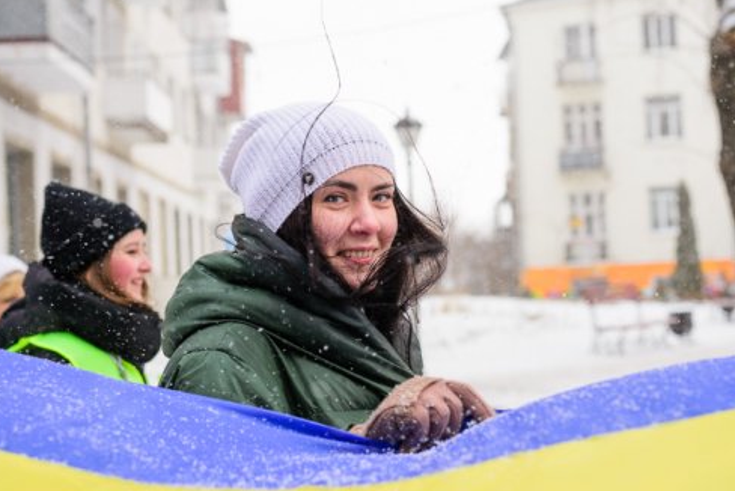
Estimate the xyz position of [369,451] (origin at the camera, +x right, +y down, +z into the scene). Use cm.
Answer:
(0, 26, 152)

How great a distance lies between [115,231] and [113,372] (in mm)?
527

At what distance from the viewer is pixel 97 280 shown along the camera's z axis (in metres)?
3.67

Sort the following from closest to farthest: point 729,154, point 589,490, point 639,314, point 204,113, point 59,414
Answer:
point 589,490, point 59,414, point 729,154, point 639,314, point 204,113

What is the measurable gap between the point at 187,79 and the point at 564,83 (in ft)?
50.5

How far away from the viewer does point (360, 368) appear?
1.95 meters

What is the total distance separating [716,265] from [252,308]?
3371 cm

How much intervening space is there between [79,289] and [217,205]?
2684 cm

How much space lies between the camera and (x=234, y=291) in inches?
74.5

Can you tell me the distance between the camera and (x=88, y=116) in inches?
675

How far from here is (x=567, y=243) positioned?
1492 inches

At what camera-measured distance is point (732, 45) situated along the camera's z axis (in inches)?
236

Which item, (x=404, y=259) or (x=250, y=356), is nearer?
(x=250, y=356)

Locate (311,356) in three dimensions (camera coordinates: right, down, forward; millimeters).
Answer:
(-92, 180, 1933)

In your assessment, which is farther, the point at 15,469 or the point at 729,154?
the point at 729,154

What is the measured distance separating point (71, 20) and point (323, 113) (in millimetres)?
13933

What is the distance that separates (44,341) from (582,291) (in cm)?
2958

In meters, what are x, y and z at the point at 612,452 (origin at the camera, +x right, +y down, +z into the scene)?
(0.24, 0.20, 1.17)

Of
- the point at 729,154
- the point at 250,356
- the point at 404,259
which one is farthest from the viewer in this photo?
the point at 729,154

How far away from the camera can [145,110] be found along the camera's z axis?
18.5 m

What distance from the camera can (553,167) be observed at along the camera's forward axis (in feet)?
129

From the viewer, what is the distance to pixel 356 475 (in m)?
1.27

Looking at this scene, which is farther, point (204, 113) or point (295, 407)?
point (204, 113)
